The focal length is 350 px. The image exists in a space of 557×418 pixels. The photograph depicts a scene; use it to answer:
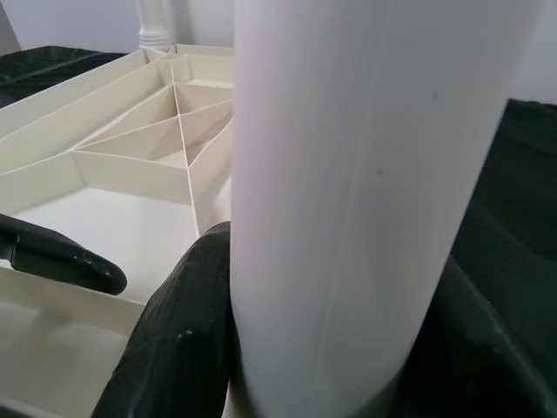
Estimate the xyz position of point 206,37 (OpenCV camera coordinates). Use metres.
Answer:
(-0.114, -0.269, 0.577)

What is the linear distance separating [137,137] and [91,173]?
5.0 centimetres

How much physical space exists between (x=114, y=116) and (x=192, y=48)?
0.22 meters

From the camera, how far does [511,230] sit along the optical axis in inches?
8.89

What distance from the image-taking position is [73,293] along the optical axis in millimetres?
202

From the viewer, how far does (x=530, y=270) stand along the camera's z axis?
197 mm

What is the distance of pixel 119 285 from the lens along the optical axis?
185mm

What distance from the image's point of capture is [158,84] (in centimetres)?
48.9

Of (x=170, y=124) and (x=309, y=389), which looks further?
(x=170, y=124)

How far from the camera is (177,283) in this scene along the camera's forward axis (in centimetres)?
6.0

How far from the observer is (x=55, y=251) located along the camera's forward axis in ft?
0.58

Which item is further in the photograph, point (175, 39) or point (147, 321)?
point (175, 39)

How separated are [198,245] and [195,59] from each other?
1.653 ft

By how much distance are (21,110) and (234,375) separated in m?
0.36

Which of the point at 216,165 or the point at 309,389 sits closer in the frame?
the point at 309,389

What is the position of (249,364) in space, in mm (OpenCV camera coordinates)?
(-5, 28, 60)

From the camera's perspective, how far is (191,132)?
0.34 m

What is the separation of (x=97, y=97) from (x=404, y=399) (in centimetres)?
41.3

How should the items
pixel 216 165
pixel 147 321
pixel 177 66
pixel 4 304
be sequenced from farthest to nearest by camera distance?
pixel 177 66 → pixel 216 165 → pixel 4 304 → pixel 147 321

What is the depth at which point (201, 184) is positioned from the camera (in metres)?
0.28

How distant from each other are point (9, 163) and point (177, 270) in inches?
11.33

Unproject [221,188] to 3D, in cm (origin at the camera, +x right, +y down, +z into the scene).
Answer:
(-4.5, -1.0, 28.8)

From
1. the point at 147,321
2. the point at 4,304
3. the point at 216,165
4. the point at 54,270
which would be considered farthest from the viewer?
the point at 216,165
